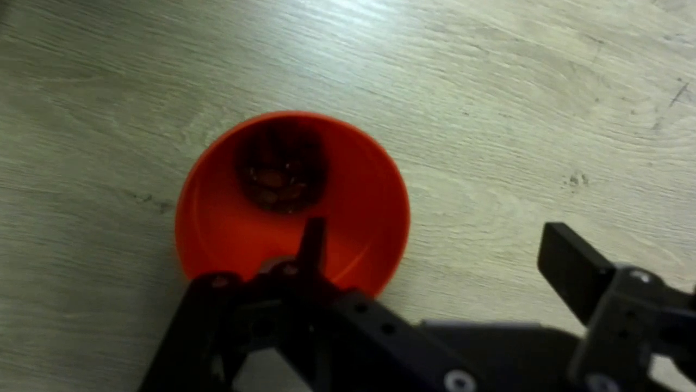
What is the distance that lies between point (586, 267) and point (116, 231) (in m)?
0.26

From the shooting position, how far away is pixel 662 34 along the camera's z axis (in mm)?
308

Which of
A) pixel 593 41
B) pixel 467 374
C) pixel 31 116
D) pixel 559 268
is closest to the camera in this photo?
pixel 467 374

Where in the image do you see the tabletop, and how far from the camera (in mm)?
(516, 136), 304 mm

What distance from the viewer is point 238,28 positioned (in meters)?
0.24

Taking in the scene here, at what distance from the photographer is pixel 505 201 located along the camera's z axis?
316 millimetres

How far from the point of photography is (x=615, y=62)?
1.002 feet

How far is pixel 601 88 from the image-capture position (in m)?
0.31

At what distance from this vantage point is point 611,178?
1.088 feet

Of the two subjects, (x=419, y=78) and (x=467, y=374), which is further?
(x=419, y=78)

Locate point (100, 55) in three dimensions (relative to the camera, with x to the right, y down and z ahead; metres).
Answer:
(-0.145, -0.083, 0.233)

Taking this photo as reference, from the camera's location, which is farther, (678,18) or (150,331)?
(678,18)

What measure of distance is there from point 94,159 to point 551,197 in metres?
0.33

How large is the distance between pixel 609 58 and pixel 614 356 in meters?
0.30

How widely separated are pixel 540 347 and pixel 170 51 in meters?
0.24

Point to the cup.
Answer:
(272, 229)

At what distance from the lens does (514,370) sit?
82mm

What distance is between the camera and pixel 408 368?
7.2 centimetres

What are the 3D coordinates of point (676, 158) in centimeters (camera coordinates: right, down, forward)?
(27.8, -3.4, 34.1)
